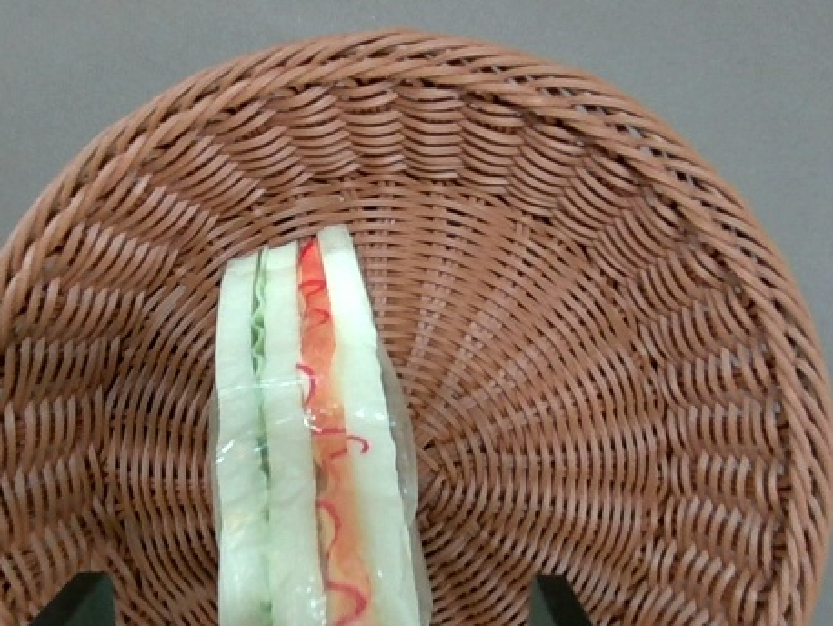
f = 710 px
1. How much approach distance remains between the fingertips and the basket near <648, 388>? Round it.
0.11 metres
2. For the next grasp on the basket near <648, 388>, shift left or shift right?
Right
